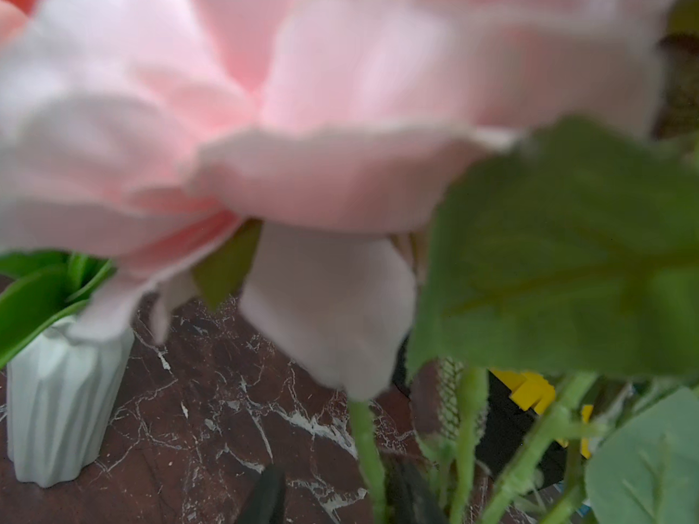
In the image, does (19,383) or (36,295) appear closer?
(36,295)

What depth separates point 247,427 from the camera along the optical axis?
0.375 m

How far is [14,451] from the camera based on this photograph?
0.235m

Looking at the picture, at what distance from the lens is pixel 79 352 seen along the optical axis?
0.610 ft

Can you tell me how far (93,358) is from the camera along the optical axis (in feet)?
0.631

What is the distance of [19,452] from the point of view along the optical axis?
0.759 feet

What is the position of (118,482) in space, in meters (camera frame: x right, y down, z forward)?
(-0.188, 0.167, 0.287)

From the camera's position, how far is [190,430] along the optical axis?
34.2cm

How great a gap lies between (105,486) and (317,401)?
0.740 ft

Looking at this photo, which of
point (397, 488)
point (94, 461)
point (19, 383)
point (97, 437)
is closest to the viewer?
point (397, 488)

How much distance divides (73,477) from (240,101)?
1.132 ft

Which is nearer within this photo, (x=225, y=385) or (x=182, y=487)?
(x=182, y=487)

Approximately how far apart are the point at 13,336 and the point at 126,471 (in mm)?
257

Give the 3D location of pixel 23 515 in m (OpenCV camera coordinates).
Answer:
(-0.230, 0.167, 0.246)

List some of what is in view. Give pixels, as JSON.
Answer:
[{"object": "pale pink bloom", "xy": [254, 90]}, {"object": "green stem", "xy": [369, 446]}]

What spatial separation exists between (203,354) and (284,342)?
37.9 centimetres

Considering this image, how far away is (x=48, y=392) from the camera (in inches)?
7.56

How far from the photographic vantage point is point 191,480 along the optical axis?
0.315 metres
